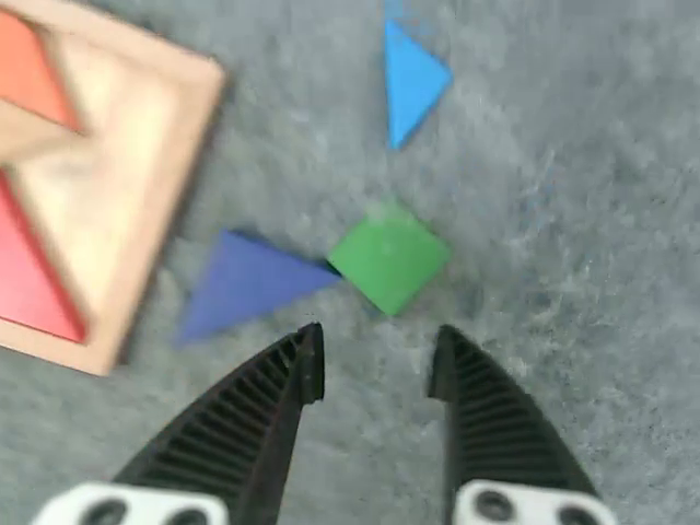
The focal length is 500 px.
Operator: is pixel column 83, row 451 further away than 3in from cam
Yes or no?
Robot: yes
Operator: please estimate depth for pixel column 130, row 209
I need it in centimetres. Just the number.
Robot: 18.4
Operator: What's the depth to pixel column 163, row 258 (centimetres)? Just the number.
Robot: 19.2
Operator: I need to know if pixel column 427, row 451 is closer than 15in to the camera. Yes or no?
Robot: yes
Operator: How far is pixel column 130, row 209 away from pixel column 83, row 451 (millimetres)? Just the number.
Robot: 100
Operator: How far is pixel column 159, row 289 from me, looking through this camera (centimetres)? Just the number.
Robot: 19.3
